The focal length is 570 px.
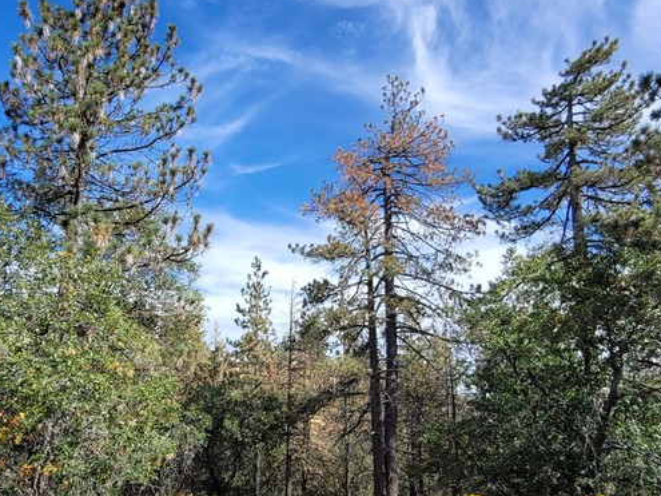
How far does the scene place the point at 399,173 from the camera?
1582 cm

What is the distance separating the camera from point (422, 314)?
15.7m

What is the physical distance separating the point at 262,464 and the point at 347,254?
1655cm

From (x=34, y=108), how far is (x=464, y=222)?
1073 centimetres

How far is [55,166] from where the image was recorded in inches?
500

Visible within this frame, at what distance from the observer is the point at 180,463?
2335cm

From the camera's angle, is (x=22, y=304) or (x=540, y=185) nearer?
(x=22, y=304)

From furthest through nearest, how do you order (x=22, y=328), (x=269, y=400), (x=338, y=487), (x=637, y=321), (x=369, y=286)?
1. (x=338, y=487)
2. (x=269, y=400)
3. (x=369, y=286)
4. (x=637, y=321)
5. (x=22, y=328)

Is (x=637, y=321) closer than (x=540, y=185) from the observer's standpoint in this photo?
Yes

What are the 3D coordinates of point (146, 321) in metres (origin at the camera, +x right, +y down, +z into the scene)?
(-5.05, 2.04, 15.27)

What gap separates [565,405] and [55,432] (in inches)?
418

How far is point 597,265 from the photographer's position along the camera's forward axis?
482 inches

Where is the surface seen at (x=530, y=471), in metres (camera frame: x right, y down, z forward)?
(4.55, 5.15, 13.07)

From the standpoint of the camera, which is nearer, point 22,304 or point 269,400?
point 22,304

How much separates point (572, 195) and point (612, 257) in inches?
196

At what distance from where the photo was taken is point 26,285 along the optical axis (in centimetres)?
949

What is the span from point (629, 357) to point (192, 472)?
2019cm

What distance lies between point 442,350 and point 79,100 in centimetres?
1125

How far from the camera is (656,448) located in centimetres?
1230

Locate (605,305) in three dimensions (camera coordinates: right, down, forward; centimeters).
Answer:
(567, 124, 1216)

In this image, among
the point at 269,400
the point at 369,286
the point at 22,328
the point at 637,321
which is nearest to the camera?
the point at 22,328

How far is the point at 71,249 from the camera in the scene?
11.0 meters

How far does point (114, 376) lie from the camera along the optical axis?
9.45 m
